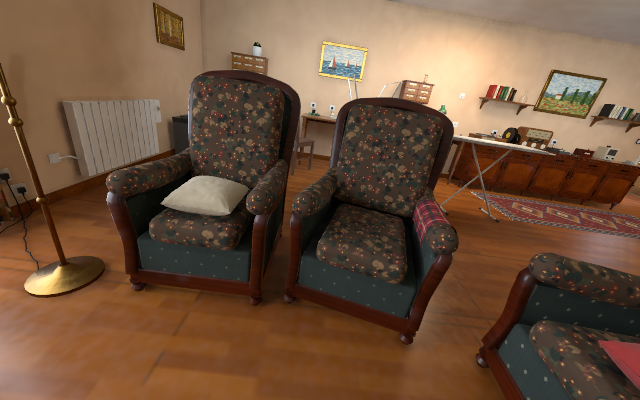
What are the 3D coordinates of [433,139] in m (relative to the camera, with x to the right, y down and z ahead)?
(0.649, -0.346, 1.385)

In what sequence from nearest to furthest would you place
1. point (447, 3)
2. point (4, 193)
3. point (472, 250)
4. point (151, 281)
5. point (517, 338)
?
1. point (517, 338)
2. point (151, 281)
3. point (4, 193)
4. point (472, 250)
5. point (447, 3)

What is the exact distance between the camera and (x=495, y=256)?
2.158m

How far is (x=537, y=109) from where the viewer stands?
399.1 cm

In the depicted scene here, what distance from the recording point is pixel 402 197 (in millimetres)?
1463

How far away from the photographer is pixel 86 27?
6.486 feet

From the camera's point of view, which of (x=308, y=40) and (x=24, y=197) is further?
(x=308, y=40)

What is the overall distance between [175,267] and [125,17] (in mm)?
2628

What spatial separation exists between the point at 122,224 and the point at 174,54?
9.907 feet

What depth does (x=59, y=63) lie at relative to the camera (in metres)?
1.817

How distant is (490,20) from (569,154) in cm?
248.8

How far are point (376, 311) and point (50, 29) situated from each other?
2.875 meters

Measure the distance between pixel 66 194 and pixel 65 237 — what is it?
0.678 metres

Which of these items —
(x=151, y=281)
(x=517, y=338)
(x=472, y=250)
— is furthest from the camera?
(x=472, y=250)

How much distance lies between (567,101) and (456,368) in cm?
501.0

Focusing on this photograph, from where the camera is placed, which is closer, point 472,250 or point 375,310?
point 375,310

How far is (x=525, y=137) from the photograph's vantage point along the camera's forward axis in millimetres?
3915

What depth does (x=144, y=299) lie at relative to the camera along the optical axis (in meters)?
1.239

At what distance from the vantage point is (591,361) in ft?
2.460

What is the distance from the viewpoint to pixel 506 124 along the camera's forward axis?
162.53 inches

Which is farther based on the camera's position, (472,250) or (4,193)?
(472,250)

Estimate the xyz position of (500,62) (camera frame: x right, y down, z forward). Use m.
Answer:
(2.807, -2.138, 3.768)

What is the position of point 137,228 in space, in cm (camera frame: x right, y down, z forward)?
(-89.2, 13.9, 118.4)
